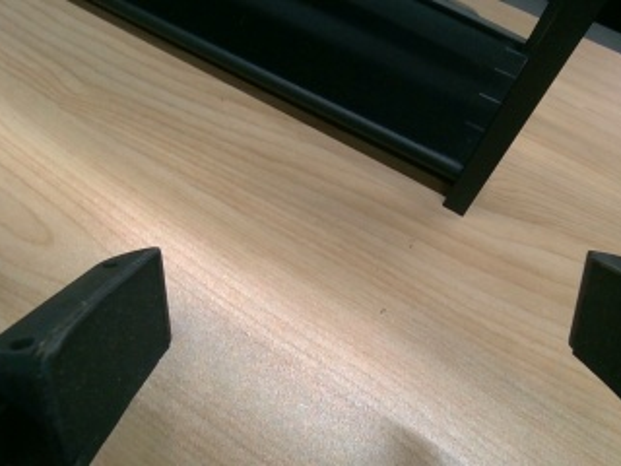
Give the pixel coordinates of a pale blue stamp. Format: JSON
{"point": null}

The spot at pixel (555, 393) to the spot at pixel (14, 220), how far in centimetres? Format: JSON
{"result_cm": 20.2}

